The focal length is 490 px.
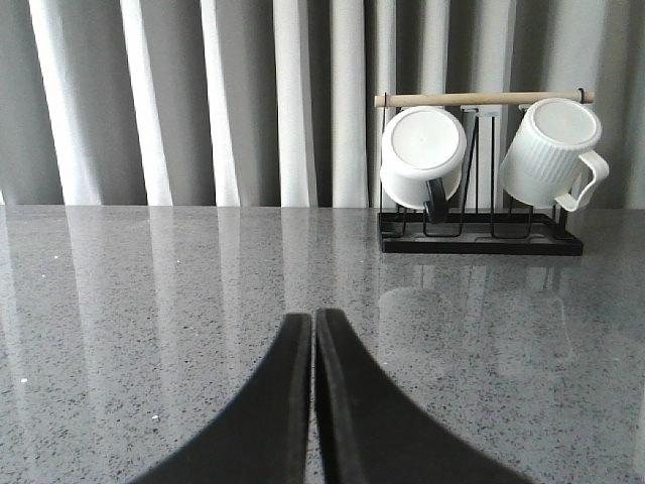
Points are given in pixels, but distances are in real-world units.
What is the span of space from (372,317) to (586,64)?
0.518m

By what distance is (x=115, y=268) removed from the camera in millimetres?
549

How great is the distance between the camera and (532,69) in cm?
73.7

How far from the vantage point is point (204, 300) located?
464 mm

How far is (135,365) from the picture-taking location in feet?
1.191

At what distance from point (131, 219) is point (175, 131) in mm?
155

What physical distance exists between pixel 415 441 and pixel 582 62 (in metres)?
0.765

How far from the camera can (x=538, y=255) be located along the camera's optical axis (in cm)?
56.2

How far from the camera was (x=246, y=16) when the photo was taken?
0.744 m

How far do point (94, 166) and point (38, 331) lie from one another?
1.476 ft

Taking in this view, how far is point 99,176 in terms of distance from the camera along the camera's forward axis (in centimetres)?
81.6

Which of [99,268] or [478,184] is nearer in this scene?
[99,268]

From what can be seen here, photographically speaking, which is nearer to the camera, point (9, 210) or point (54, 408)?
point (54, 408)

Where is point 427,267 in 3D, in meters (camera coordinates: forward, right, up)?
(0.535, 0.114, -0.052)

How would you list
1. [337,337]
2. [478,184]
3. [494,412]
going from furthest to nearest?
1. [478,184]
2. [494,412]
3. [337,337]

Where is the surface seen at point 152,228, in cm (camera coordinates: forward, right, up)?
(68.9, -23.6, -1.2)

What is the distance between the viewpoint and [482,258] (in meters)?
0.558

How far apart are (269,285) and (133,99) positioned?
48.0 centimetres

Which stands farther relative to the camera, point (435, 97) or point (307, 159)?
point (307, 159)

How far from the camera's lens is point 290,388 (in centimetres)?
7.9

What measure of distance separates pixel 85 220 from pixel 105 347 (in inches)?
15.83

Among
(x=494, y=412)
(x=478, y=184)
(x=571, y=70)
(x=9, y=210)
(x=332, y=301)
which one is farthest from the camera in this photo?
(x=9, y=210)

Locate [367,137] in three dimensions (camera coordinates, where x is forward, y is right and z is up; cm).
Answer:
(76.1, 6.9, 12.7)
